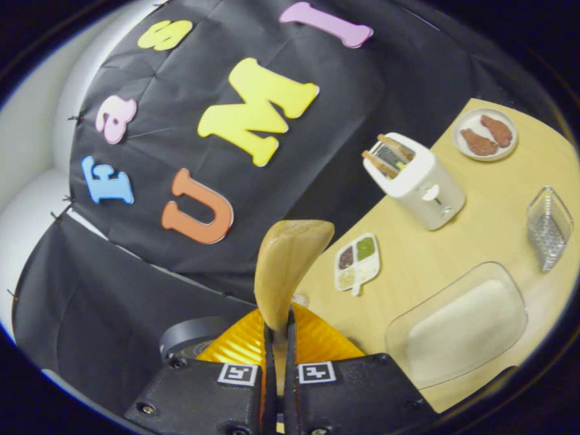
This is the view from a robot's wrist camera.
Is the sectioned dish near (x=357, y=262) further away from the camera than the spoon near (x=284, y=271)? Yes.
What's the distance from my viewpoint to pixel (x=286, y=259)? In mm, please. 94 mm.
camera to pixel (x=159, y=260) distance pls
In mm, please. 816 mm.
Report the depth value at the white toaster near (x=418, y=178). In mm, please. 322 mm.
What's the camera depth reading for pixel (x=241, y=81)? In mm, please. 541 mm.
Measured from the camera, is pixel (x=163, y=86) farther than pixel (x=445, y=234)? Yes.
